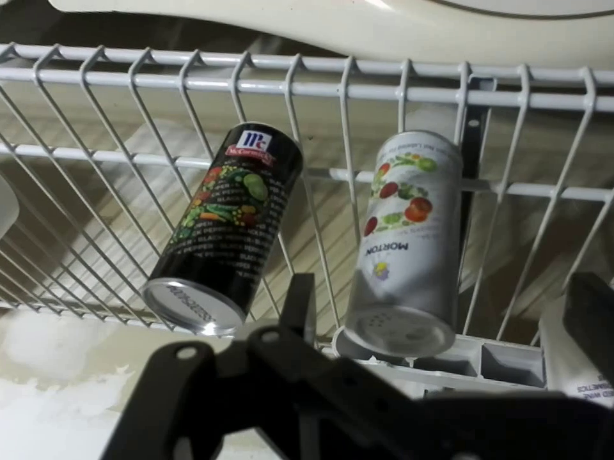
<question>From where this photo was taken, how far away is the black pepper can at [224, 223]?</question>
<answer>Approx. 18.5cm.</answer>
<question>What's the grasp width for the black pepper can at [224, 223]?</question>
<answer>Approx. 3.8cm.</answer>
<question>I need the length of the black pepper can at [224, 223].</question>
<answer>Approx. 9.7cm.</answer>
